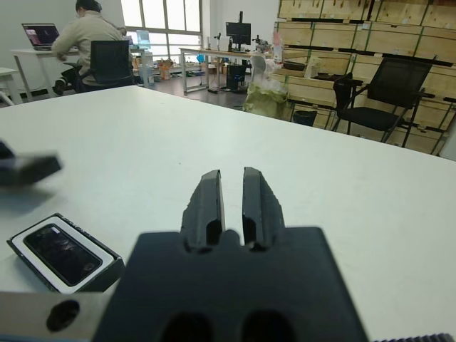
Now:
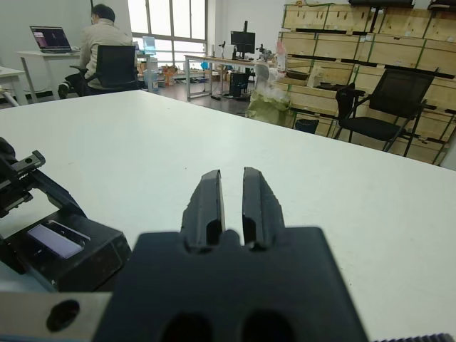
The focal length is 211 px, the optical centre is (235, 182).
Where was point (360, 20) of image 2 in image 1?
[357, 8]
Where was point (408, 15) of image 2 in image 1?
[405, 2]
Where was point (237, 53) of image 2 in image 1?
[233, 45]
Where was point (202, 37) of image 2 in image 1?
[197, 29]
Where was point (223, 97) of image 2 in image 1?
[220, 91]
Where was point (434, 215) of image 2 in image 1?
[431, 205]
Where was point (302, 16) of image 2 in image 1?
[298, 5]
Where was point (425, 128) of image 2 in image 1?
[424, 117]
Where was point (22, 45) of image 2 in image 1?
[16, 44]
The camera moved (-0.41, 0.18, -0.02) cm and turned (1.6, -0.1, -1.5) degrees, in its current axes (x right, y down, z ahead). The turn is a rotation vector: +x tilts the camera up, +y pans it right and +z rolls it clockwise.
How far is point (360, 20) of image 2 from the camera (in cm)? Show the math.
Same point in image 1: (357, 8)
Lens distortion: too large to triangulate
Depth ≈ 223.1 cm
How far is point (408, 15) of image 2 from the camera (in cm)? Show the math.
Same point in image 1: (405, 2)
Lens distortion: too large to triangulate
Depth ≈ 199.5 cm
